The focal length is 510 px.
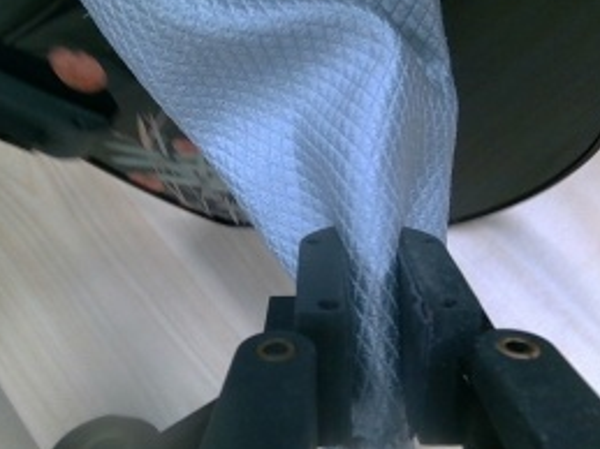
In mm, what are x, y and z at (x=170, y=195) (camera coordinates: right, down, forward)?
(-55, -12, 218)

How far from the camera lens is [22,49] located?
14.6cm

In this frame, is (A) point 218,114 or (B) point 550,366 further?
(A) point 218,114

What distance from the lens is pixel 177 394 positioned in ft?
0.774

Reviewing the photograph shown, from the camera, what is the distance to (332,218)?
104mm

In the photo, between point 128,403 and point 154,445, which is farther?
point 128,403

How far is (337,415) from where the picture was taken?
0.253 ft

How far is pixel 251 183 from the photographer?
11.5cm

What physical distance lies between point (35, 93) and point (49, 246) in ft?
0.432

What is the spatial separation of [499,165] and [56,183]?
221 mm

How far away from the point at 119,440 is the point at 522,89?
0.460 feet

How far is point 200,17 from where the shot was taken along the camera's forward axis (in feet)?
0.328

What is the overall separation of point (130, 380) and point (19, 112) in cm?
13.9

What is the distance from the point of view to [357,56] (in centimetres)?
10.0

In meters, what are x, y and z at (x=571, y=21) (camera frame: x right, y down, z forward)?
(0.068, -0.051, 0.124)

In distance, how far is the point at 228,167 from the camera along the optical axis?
0.385ft

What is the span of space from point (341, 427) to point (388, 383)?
17mm

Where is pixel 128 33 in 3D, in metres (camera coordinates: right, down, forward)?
(-0.034, -0.038, 0.102)

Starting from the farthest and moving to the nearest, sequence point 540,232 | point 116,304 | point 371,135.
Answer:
point 116,304
point 540,232
point 371,135

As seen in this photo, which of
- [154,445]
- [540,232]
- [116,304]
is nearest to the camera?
[154,445]

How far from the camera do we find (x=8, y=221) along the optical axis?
27.2cm

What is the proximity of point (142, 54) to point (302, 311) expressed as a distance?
6.9cm

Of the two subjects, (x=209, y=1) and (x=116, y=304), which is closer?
(x=209, y=1)
